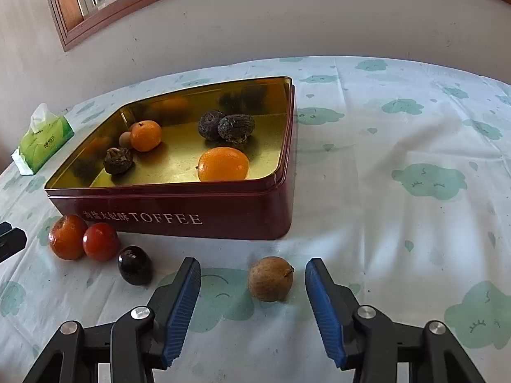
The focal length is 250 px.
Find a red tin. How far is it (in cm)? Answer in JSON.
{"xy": [171, 216], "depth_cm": 17.0}
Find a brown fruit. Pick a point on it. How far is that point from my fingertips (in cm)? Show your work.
Where the fingertips would meet: pixel (254, 270), depth ≈ 12.9 cm
Brown fruit: pixel (270, 278), depth ≈ 12.9 cm
Forward = object depth - fingertip depth = 12.9 - 12.9 = 0.0 cm
Right of the fingertips ≈ 0.8 cm
Down from the fingertips ≈ 0.5 cm
Straight-line distance = √(forward² + right² + down²) = √(0.0² + 0.8² + 0.5²) = 0.9 cm
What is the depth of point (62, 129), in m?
0.410
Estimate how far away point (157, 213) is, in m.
0.170
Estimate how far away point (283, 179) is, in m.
0.144
